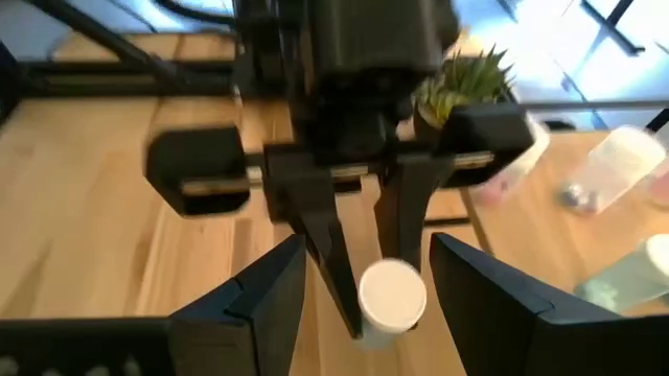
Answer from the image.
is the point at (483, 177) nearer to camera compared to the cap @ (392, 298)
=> no
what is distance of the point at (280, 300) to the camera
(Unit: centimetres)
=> 7.5 centimetres
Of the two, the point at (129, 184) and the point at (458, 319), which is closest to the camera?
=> the point at (458, 319)
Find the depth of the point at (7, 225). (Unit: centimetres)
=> 36.7 centimetres
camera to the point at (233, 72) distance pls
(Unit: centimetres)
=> 51.2 centimetres
